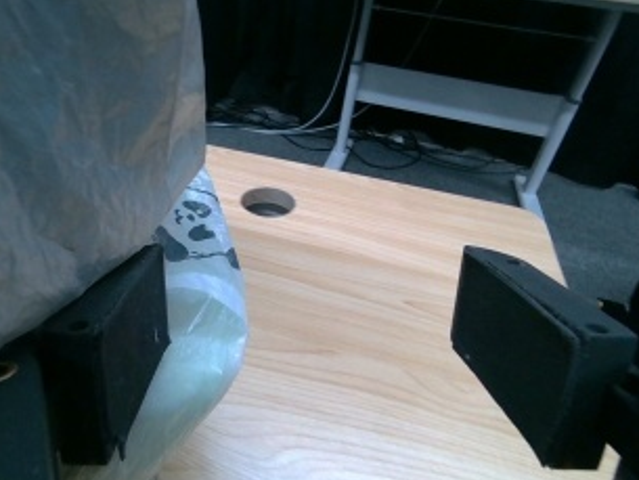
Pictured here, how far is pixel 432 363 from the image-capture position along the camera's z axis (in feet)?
0.949

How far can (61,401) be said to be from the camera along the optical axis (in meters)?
0.059

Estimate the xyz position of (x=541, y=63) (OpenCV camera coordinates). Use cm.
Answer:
(75.5, -60.4, 164.9)

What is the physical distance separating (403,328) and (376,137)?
5.975ft

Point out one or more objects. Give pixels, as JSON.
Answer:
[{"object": "bag", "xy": [5, 149]}]

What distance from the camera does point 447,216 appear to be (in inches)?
16.96

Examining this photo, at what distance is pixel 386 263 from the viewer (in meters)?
0.364

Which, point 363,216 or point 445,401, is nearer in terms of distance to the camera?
point 445,401

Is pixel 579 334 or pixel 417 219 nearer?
pixel 579 334

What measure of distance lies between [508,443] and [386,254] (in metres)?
0.160

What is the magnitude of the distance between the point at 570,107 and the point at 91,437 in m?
1.805

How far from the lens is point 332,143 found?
1.960 metres

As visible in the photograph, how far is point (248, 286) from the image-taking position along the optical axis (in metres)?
0.321

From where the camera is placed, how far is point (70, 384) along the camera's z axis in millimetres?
59

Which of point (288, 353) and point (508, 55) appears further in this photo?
point (508, 55)

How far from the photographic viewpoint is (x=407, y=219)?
1.371 feet

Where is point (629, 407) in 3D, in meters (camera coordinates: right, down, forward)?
(0.042, 0.023, 0.067)
